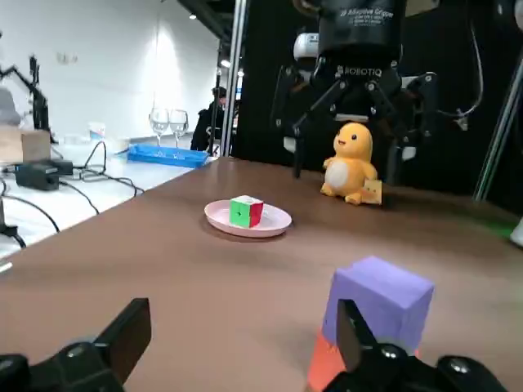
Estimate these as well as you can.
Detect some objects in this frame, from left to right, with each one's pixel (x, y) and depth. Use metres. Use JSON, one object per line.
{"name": "cardboard box", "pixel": [17, 144], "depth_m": 0.860}
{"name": "black power adapter", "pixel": [42, 176], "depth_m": 0.688}
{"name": "blue plastic tray", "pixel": [139, 152], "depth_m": 1.196}
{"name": "wine glass", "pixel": [158, 118], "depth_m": 1.310}
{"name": "wine glass", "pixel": [178, 118], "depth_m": 1.327}
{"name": "rubik's cube", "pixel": [246, 211], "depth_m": 0.627}
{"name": "pink plate", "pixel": [274, 221], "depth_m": 0.678}
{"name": "orange block", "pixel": [327, 363], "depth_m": 0.267}
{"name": "yellow plush toy", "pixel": [347, 172], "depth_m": 0.939}
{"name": "purple block", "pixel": [394, 301], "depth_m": 0.218}

